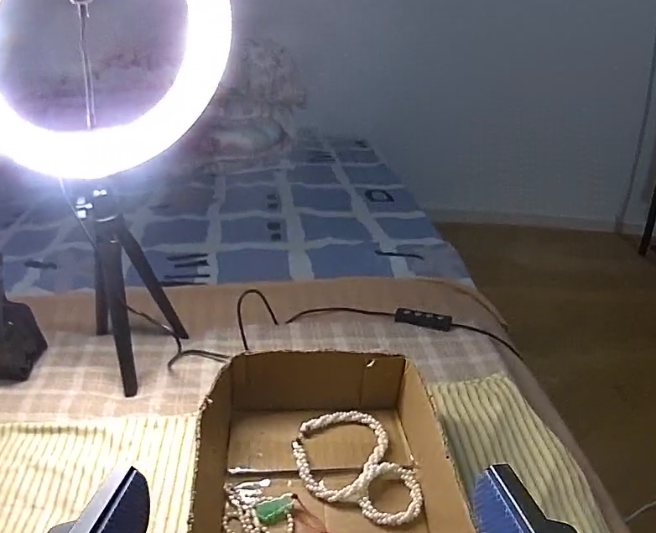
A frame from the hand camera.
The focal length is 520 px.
(1) Tell me how far into the scene the point at <509, 5> sits, measured from the camera. Report lengths in m.
Solution: 1.56 meters
(2) From the camera, how far is the point at <248, 298> in m?
Solution: 0.66 meters
(3) Work out how far the point at <248, 164> is from the point at <248, 404>. Report lengths in m.
Solution: 0.89 meters
(4) What's the distance from my viewpoint to the point at <328, 472> in m?
Solution: 0.39 meters
(5) ok so the point at <248, 404> and the point at <248, 164>, which one is further away from the camera in this shot
Solution: the point at <248, 164>
(6) How much further from the camera does the point at <519, 55> appear to be than the point at <202, 159> in m?
Solution: 0.43 meters
